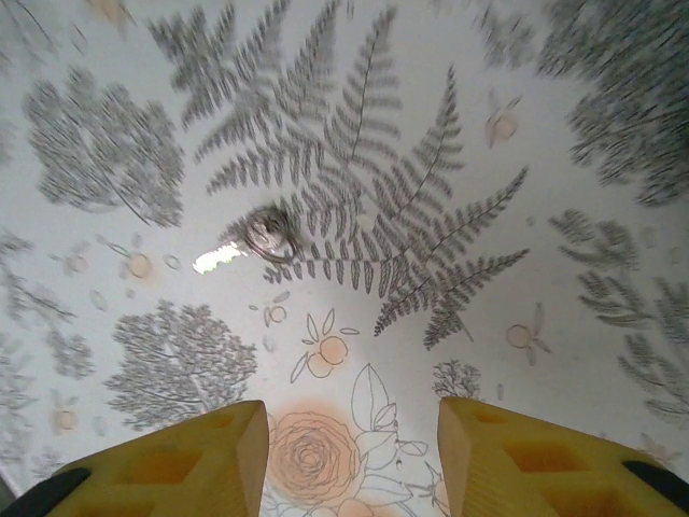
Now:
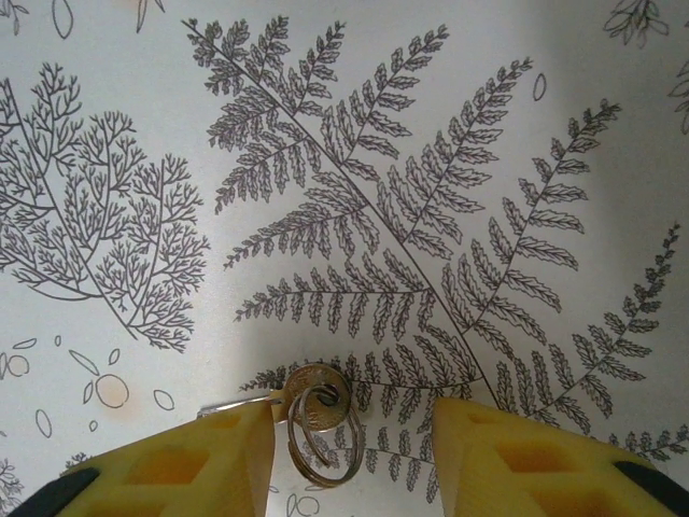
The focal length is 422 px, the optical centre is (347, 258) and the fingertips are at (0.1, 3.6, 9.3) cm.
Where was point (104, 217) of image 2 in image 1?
[119, 151]
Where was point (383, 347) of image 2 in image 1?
[300, 187]
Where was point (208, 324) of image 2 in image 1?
[193, 203]
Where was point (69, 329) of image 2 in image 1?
[107, 230]
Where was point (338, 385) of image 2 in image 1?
[278, 219]
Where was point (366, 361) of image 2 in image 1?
[292, 199]
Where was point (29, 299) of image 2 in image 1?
[80, 217]
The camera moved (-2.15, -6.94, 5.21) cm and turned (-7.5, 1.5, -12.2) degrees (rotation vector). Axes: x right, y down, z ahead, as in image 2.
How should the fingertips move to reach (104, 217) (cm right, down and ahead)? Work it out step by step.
Match in image 1: (119, 151)
Lens distortion: small
Corrected for the turn = (119, 151) rotated by (7.5, -1.5, 12.2) degrees = (128, 37)
Shift in y = 37 - 217 = -180 px
Pixels from centre = 37 - 258 = -221 px
Depth = (focal length × move down - pixels from centre × move ahead) / shift = (422 × (-6.94) - (-221) × 5.21) / (-180) = (-2928.68 - (-1151.41)) / (-180) = -1777.27 / (-180) = 9.9 cm
Right of the camera = (x - centre x) × depth / focal length = (104 - 347) × 9.9 / 422 = -5.7 cm
Down from the camera = (y - centre y) × depth / focal length = (217 - 258) × 9.9 / 422 = -1.0 cm
Offset = (right, down, depth) - fingertips = (-5.7, -1.0, 9.9) - (0.1, 3.6, 9.3) = (-5.8, -4.6, 0.6) cm
Between the fingers? no
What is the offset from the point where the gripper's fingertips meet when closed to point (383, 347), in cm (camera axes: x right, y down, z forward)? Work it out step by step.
Match in image 1: (300, 187)
Lens distortion: small
Corrected for the turn = (300, 187) rotated by (7.5, -1.5, 12.2) degrees = (310, 119)
Shift in y = 119 - 347 = -228 px
Pixels from centre = 119 - 258 = -139 px
Depth = (focal length × move down - pixels from centre × move ahead) / shift = (422 × (-6.94) - (-139) × 5.21) / (-228) = (-2928.68 - (-724.19)) / (-228) = -2204.49 / (-228) = 9.7 cm
Right of the camera = (x - centre x) × depth / focal length = (383 - 347) × 9.7 / 422 = 0.8 cm
Down from the camera = (y - centre y) × depth / focal length = (347 - 258) × 9.7 / 422 = 2.0 cm
Offset = (right, down, depth) - fingertips = (0.8, 2.0, 9.7) - (0.1, 3.6, 9.3) = (0.7, -1.6, 0.4) cm
Between the fingers? maybe
